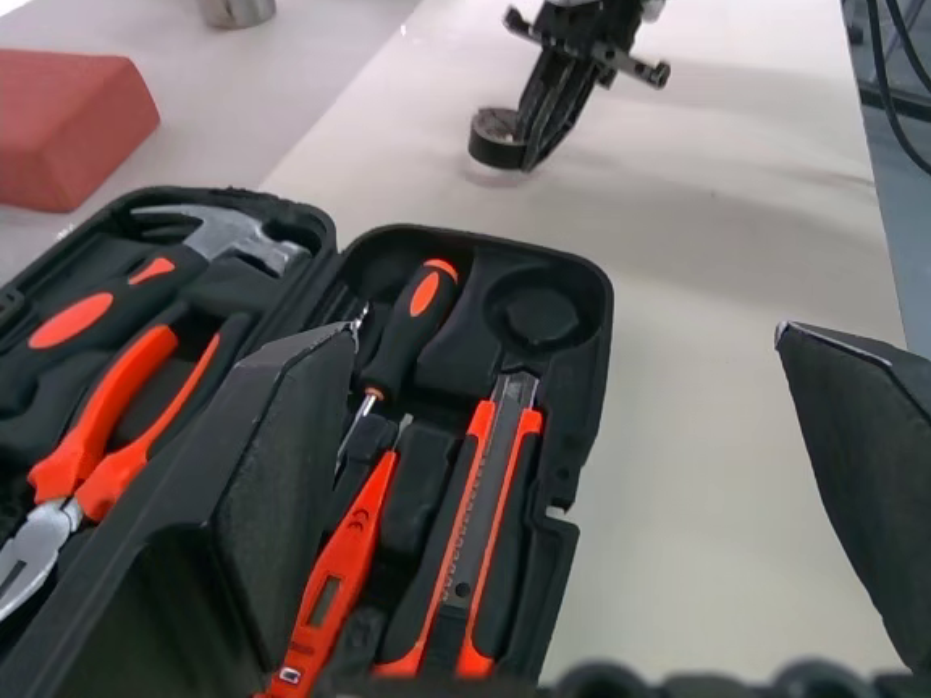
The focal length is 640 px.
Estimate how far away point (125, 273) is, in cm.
32.4
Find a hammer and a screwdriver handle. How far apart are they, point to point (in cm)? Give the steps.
Hammer: at (99, 322), depth ~ 29.3 cm
Screwdriver handle: at (422, 306), depth ~ 30.5 cm
Gap across the image ~ 14.9 cm
Depth gap = 30.5 - 29.3 = 1.2 cm
Straight-line distance = sqrt(gap across the image**2 + depth gap**2) = sqrt(14.9**2 + 1.2**2) = 14.9 cm
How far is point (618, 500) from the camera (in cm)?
26.7
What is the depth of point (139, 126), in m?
0.45
